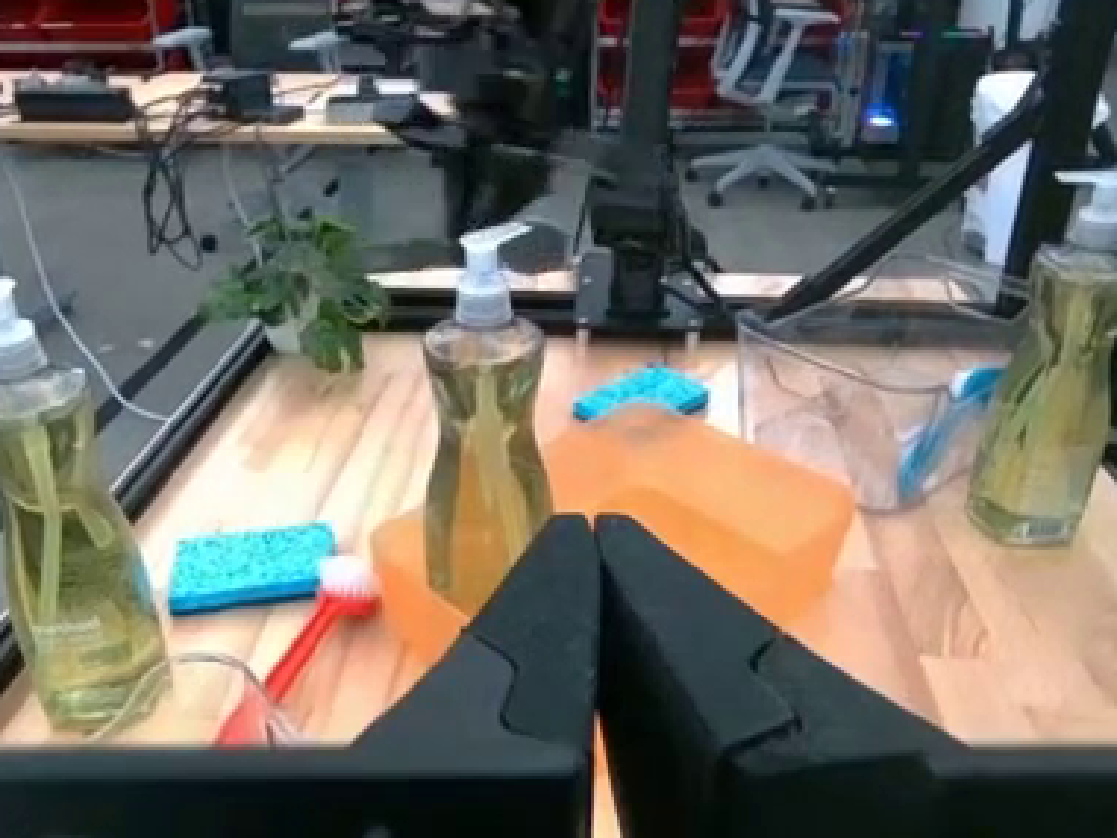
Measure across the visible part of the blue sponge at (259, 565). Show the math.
Real span ≈ 9.9 cm
Endpoints: (171, 577), (326, 557)
Span in the image = sqrt((326 - 171)^2 + (577 - 557)^2) = 156 px
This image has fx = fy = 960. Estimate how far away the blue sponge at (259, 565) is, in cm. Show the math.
Depth = focal length * real span / span in the image = 960 * 9.9 / 156 = 60.9 cm
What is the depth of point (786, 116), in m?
4.154
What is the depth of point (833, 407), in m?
0.681
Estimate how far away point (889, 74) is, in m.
3.876
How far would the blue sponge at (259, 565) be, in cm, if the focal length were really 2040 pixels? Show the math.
Depth = focal length * real span / span in the image = 2040 * 9.9 / 156 = 129.5 cm
